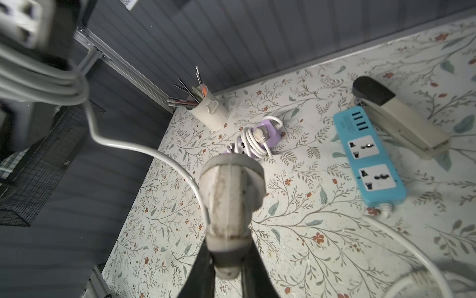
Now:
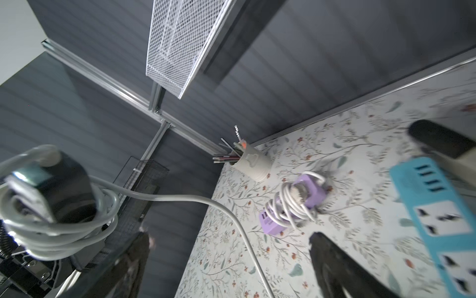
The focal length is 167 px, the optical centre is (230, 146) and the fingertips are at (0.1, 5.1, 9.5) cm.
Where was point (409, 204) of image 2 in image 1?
[344, 139]
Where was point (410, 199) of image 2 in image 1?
[345, 136]
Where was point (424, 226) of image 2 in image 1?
[352, 153]
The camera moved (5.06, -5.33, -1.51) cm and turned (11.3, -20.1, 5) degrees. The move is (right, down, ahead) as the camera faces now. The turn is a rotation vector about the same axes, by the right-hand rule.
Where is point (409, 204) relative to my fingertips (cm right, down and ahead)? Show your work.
In image 1: (344, 139)
Lens distortion: small
Corrected for the turn = (344, 139) rotated by (-11.3, 20.1, -5) degrees = (465, 159)
Shift in x = 465 - 409 = 56 px
Pixels from centre = 465 - 230 = 235 px
Depth = (focal length * move right - pixels from centre * move ahead) / shift = (167 * 5.06 - 235 * (-1.51)) / 56 = (845.02 - (-354.85)) / 56 = 1199.87 / 56 = 21.4 cm
Right of the camera ~ 23.0 cm
Down from the camera ~ 6.9 cm
From the fingertips = (right, down, depth) - fingertips = (23.0, 6.9, 21.4) - (0.1, 5.1, 9.5) = (22.9, 1.8, 11.9) cm
Would the fingertips close on that exact spot? no
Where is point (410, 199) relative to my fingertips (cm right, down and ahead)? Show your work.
In image 1: (345, 136)
Lens distortion: small
Corrected for the turn = (345, 136) rotated by (-11.3, 20.1, -5) degrees = (465, 155)
Shift in x = 465 - 410 = 55 px
Pixels from centre = 465 - 230 = 235 px
Depth = (focal length * move right - pixels from centre * move ahead) / shift = (167 * 5.06 - 235 * (-1.51)) / 55 = (845.02 - (-354.85)) / 55 = 1199.87 / 55 = 21.8 cm
Right of the camera ~ 23.6 cm
Down from the camera ~ 6.4 cm
From the fingertips = (right, down, depth) - fingertips = (23.6, 6.4, 21.8) - (0.1, 5.1, 9.5) = (23.5, 1.3, 12.3) cm
Would the fingertips close on that exact spot? no
